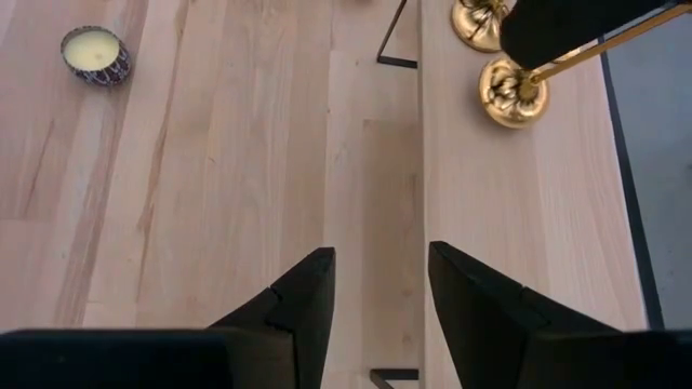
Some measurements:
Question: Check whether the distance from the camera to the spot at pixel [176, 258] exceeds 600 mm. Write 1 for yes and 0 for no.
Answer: 0

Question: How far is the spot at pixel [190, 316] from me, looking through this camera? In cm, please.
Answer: approx. 36.1 cm

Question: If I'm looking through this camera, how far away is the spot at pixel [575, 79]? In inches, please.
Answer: approx. 13.6 in

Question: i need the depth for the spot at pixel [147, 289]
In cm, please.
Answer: approx. 36.1 cm

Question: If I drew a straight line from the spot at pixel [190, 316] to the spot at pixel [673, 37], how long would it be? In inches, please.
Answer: approx. 104.2 in

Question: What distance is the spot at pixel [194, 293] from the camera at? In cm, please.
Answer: approx. 36.8 cm

